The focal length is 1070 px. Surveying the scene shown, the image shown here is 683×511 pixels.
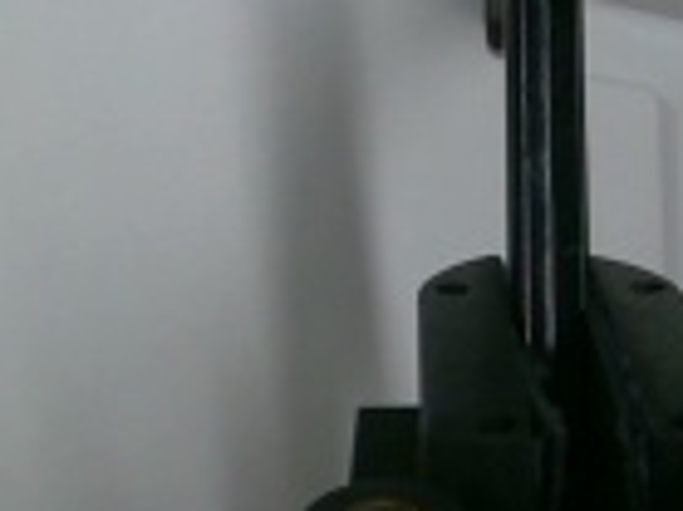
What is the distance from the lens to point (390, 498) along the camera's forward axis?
72mm

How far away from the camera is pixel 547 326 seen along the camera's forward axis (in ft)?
0.31

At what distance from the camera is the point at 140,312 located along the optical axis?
0.17 metres

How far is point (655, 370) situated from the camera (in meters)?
0.08

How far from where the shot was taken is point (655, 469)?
0.07 m

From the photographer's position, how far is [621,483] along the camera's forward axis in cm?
7.6

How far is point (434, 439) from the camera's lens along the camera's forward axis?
7.7 cm
